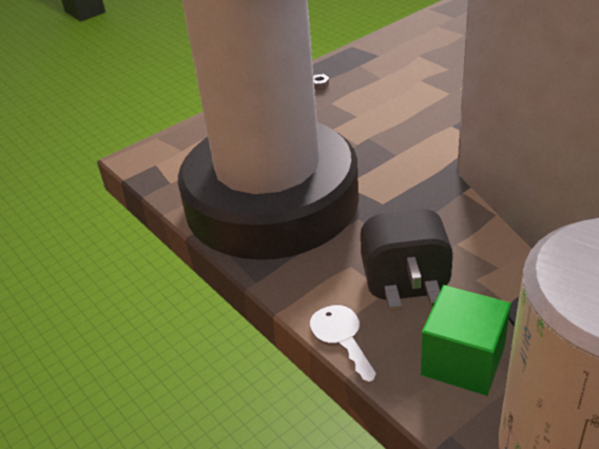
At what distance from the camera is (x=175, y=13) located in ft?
8.486

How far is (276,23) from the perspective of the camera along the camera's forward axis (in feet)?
1.232

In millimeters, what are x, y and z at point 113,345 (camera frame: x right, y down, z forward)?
(-356, 231, 1417)

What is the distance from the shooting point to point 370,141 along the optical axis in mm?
533

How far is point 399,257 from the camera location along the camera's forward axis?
0.389m

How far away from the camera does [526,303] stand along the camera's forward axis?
0.264 meters

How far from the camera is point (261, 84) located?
393 millimetres

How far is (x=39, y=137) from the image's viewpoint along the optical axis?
2.023 metres

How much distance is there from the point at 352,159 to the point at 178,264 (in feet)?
3.817

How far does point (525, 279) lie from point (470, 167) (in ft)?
0.711

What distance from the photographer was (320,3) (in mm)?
2545

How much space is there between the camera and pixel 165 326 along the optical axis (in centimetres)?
144.4

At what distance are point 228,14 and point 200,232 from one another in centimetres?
13.9

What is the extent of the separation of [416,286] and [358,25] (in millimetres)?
2121

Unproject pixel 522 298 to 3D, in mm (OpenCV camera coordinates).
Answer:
(81, 27, 270)

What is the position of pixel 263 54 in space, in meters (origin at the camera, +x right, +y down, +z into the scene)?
(-0.019, -0.088, 0.382)

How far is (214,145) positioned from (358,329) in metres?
0.136
